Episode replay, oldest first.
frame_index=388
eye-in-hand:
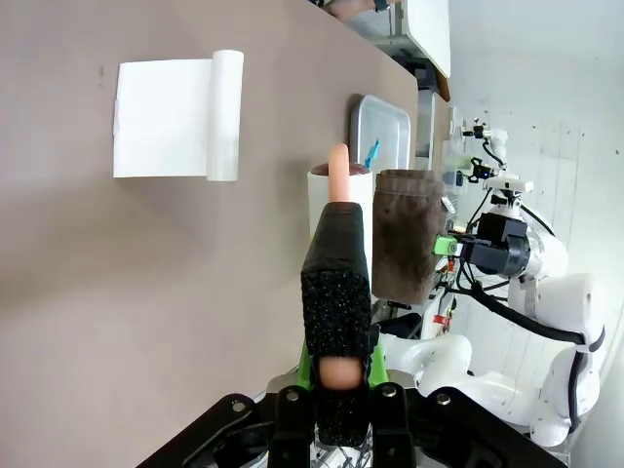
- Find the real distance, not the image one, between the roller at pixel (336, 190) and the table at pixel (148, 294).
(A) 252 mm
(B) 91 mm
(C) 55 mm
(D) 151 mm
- A
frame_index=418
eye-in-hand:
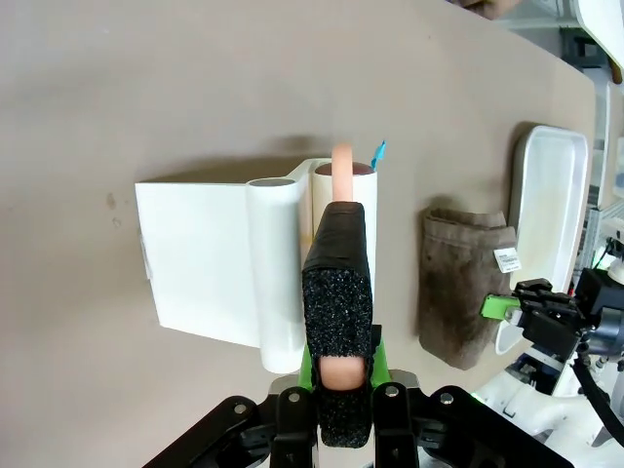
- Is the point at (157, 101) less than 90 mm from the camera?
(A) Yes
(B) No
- B
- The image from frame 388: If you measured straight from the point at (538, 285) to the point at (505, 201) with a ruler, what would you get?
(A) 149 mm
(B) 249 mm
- A
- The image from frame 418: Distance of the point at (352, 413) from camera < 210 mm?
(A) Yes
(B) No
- A
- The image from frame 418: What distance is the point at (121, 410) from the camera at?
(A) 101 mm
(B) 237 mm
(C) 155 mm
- B
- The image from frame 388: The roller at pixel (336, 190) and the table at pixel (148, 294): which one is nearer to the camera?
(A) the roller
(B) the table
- A
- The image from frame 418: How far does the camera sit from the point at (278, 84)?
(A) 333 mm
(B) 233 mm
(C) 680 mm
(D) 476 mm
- B
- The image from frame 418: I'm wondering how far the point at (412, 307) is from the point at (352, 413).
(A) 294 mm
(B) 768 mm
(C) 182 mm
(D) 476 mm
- A
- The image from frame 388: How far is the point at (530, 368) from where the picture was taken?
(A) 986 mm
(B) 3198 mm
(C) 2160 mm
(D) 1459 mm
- B
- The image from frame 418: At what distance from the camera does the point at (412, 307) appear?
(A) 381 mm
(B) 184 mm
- A
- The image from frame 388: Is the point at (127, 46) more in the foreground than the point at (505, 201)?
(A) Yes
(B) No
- A
